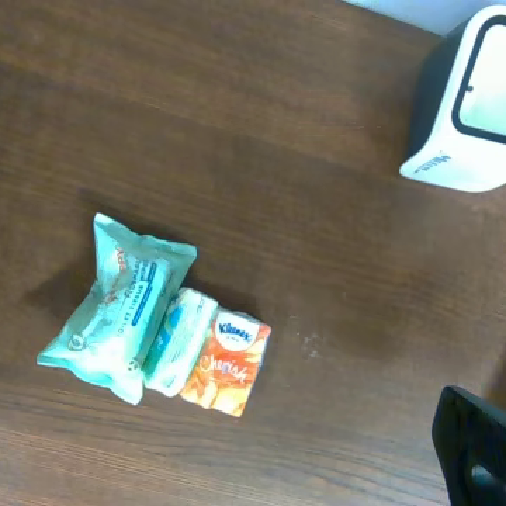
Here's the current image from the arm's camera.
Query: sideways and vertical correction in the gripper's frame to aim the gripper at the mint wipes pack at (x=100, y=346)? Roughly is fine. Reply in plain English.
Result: You'd move 8 centimeters left and 13 centimeters down.
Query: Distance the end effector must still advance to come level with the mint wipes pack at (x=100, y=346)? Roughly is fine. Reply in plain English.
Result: Roughly 19 centimeters.
